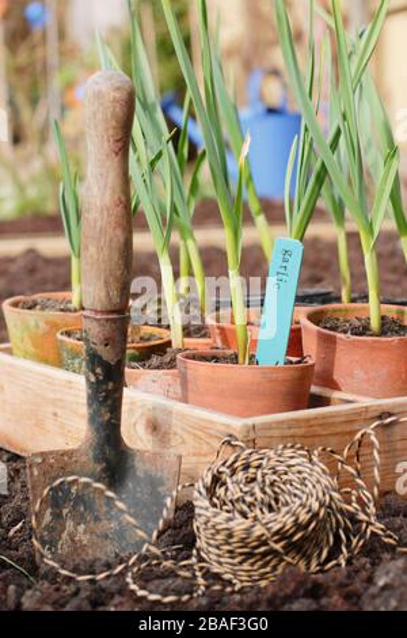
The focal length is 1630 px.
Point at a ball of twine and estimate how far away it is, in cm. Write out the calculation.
Position in the image: (280, 515)
Endpoints: (194, 520), (375, 509)
Apparent span = sqrt((375 - 194)^2 + (520 - 509)^2) = 181 px
True span ≈ 9.7 cm
Distance from the camera = focal length * true span / apparent span = 1630 * 9.7 / 181 = 87.4 cm
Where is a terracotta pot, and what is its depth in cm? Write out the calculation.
Position in the image: (243, 386)
Endpoints: (179, 378), (308, 392)
Apparent span = sqrt((308 - 179)^2 + (392 - 378)^2) = 130 px
True span ≈ 7.9 cm
Distance from the camera = focal length * true span / apparent span = 1630 * 7.9 / 130 = 99.1 cm
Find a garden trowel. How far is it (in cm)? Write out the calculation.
Position in the image: (105, 365)
Endpoints: (97, 557), (113, 72)
Apparent span = sqrt((113 - 97)^2 + (557 - 72)^2) = 485 px
True span ≈ 27.4 cm
Distance from the camera = focal length * true span / apparent span = 1630 * 27.4 / 485 = 92.1 cm
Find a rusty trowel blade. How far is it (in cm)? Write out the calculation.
Position in the image: (91, 511)
Endpoints: (37, 520), (178, 481)
Apparent span = sqrt((178 - 37)^2 + (520 - 481)^2) = 146 px
True span ≈ 8.4 cm
Distance from the camera = focal length * true span / apparent span = 1630 * 8.4 / 146 = 93.8 cm
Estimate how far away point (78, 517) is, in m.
0.94
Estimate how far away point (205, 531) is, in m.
0.87
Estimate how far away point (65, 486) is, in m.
0.94
